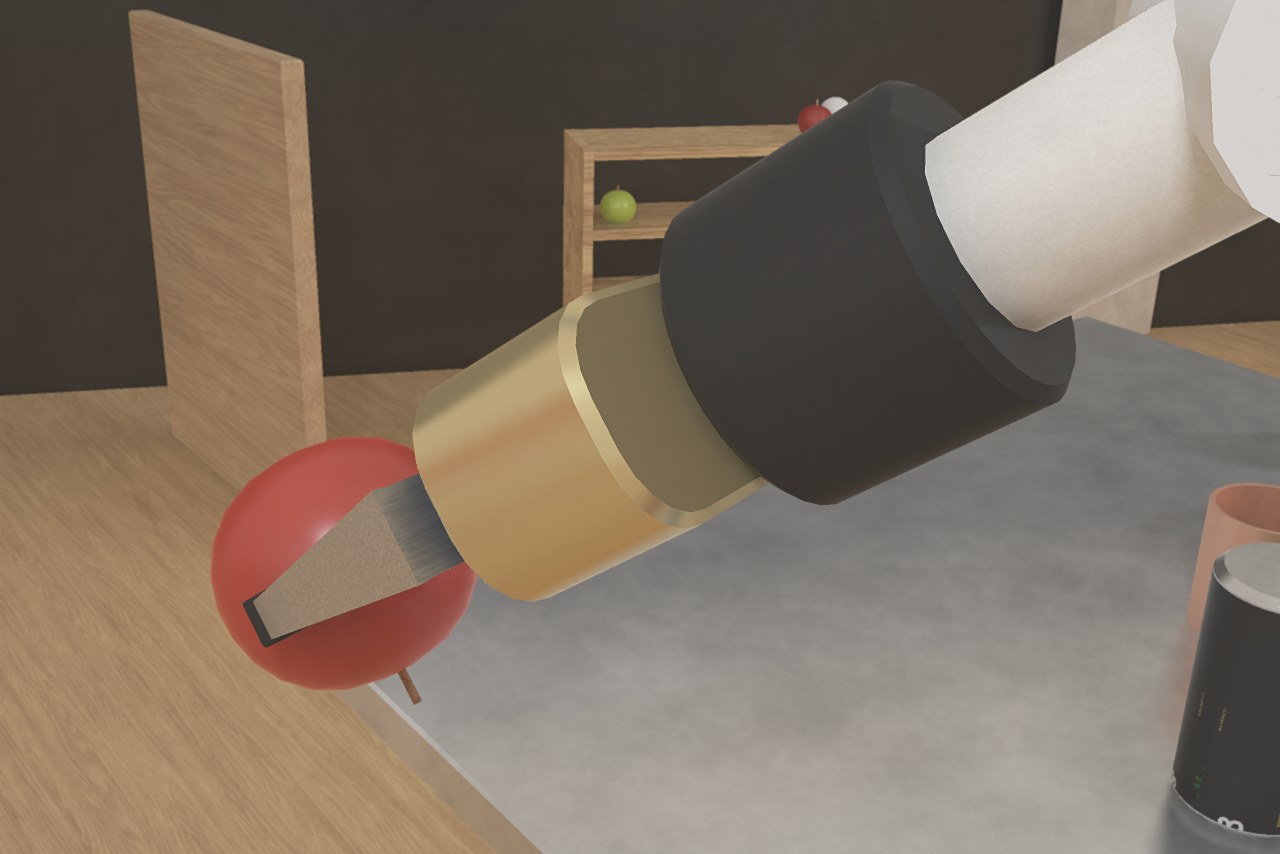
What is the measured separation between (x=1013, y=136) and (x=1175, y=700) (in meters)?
0.584

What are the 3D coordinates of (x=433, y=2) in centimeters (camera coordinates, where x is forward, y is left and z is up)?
(311.3, 43.8, 89.9)

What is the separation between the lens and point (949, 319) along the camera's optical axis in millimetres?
268

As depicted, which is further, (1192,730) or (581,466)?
(1192,730)

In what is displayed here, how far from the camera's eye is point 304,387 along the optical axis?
2433 mm

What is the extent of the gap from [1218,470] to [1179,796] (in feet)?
1.385

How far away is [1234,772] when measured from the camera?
0.662 m

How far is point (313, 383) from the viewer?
8.008ft

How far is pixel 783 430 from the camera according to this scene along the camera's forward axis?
0.291 m

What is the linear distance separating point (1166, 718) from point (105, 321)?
2863mm

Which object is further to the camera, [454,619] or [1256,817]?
[1256,817]

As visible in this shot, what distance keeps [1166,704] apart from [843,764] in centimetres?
18.7

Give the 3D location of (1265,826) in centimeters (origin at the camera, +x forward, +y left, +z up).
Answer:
(66.6, -28.3, -18.1)

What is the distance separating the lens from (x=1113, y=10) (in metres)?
3.300

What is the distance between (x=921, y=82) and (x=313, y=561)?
3307 mm

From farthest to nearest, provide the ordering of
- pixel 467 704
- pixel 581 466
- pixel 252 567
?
pixel 467 704
pixel 252 567
pixel 581 466

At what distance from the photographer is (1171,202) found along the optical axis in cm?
25.9

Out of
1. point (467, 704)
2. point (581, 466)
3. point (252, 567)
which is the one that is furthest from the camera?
point (467, 704)

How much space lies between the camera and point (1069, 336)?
30.8cm

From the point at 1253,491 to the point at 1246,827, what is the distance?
0.812ft

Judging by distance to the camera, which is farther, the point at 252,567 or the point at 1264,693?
the point at 1264,693

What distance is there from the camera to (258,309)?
2511 millimetres

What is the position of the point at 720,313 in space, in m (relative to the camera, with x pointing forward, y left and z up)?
(0.290, -0.016, 0.022)
